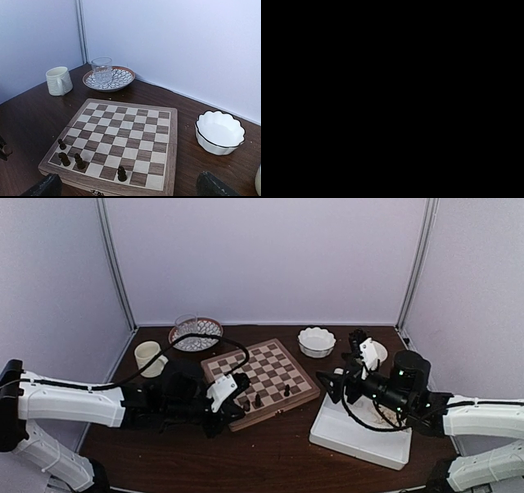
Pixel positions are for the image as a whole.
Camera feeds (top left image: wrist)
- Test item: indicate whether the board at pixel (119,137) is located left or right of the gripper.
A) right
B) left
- B)
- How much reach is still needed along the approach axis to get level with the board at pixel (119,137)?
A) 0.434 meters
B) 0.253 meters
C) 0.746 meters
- B)
